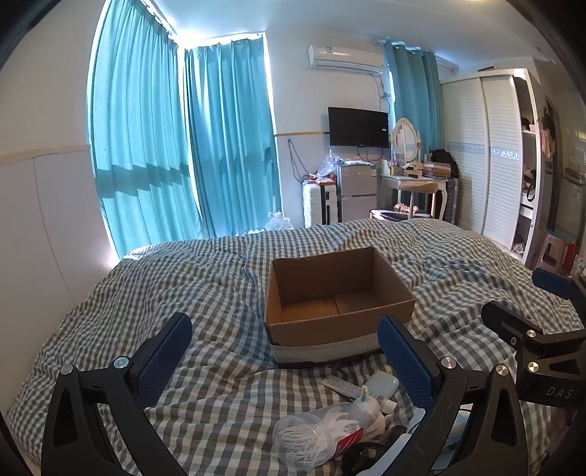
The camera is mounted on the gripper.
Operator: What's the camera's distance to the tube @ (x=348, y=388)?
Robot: approx. 0.9 ft
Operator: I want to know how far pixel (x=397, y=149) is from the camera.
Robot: approx. 7.2 ft
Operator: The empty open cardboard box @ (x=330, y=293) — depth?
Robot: approx. 1.6 ft
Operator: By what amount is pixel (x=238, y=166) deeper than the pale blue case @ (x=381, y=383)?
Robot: approx. 6.7 ft
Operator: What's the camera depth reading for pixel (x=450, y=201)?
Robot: approx. 7.1 ft
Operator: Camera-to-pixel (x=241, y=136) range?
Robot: approx. 7.2 ft
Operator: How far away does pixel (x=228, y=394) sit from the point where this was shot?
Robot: approx. 0.7 ft
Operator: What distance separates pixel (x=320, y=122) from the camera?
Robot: approx. 7.0 ft
